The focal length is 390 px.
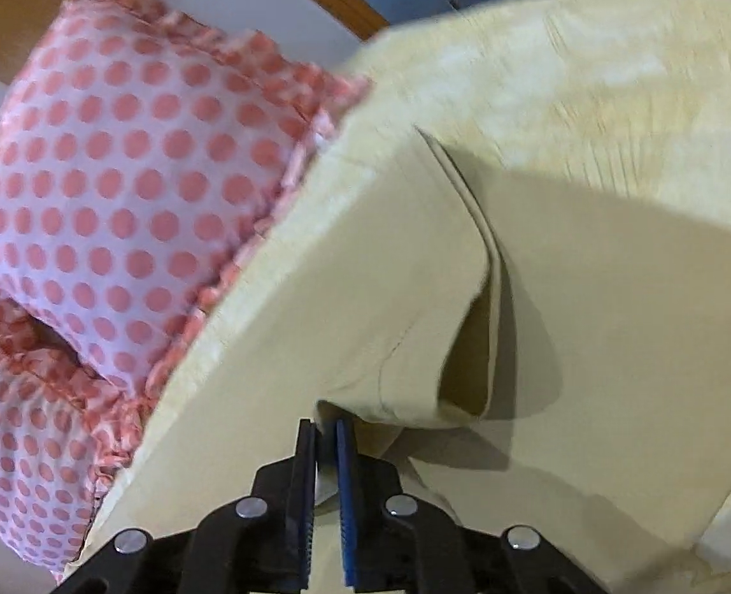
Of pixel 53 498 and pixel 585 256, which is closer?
pixel 585 256

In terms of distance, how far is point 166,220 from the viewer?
32.9cm

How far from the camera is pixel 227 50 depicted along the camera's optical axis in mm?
380

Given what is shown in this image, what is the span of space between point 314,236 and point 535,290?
15.9 centimetres

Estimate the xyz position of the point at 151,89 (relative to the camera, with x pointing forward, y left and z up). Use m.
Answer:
(0.306, 0.201, 0.210)

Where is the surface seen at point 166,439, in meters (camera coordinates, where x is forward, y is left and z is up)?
(0.293, 0.171, -0.121)

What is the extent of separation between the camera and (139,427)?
1.194 ft

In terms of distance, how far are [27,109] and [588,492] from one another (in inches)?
21.23

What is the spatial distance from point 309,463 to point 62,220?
373mm

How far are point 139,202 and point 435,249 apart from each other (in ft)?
0.950

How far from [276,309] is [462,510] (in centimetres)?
17.3

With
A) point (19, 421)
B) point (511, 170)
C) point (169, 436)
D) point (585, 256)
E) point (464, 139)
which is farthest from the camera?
point (19, 421)

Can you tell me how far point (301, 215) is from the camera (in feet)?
0.956

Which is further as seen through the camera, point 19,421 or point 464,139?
point 19,421

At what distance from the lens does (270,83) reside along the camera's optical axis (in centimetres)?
39.4

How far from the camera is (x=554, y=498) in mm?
91

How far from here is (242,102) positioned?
1.117ft

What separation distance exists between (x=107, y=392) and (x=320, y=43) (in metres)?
0.622

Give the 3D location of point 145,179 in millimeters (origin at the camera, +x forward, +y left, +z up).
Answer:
(314, 200, 115)

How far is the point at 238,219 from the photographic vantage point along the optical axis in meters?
0.355

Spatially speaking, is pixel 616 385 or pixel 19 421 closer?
pixel 616 385

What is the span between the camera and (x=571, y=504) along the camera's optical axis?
0.086m

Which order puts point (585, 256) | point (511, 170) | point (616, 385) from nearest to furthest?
point (616, 385) → point (585, 256) → point (511, 170)
